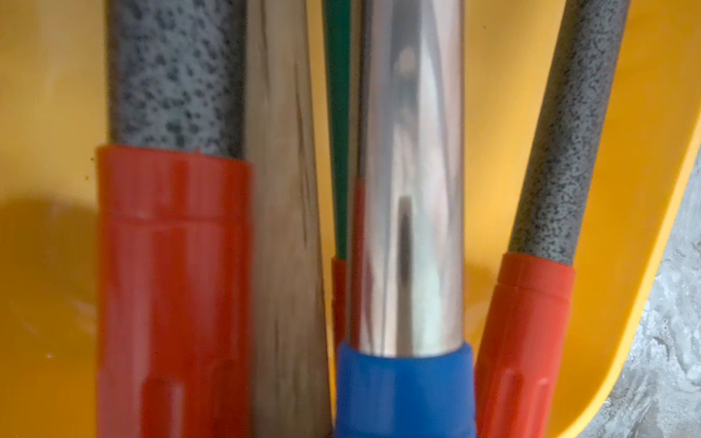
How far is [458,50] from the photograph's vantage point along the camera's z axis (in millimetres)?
67

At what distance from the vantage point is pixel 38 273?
5.63 inches

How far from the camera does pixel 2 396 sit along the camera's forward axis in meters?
0.120

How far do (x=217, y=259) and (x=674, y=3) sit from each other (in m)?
0.192

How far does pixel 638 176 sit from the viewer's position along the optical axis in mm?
140

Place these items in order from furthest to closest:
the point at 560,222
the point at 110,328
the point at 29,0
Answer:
the point at 29,0, the point at 560,222, the point at 110,328

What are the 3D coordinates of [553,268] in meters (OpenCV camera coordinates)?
(0.061, 0.014, 0.103)

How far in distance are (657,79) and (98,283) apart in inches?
7.62

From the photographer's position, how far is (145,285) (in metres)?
0.064

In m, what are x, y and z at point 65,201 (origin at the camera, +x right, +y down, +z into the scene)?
(-0.096, -0.005, 0.143)

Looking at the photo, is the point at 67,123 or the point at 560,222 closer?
the point at 560,222

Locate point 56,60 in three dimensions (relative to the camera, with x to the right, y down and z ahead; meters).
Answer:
(-0.092, -0.047, 0.135)

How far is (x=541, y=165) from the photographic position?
109 millimetres

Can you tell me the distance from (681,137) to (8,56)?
0.230 meters

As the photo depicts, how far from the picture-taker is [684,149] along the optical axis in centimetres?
12.9

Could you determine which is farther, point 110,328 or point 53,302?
point 53,302

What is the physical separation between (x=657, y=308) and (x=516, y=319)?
253mm

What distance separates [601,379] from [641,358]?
0.605 feet

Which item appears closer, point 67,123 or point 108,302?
point 108,302

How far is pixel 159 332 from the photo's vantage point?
0.064 metres

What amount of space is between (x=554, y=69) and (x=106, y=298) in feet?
0.423

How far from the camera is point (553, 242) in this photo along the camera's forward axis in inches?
4.15

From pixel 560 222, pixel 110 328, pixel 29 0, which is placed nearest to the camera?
pixel 110 328
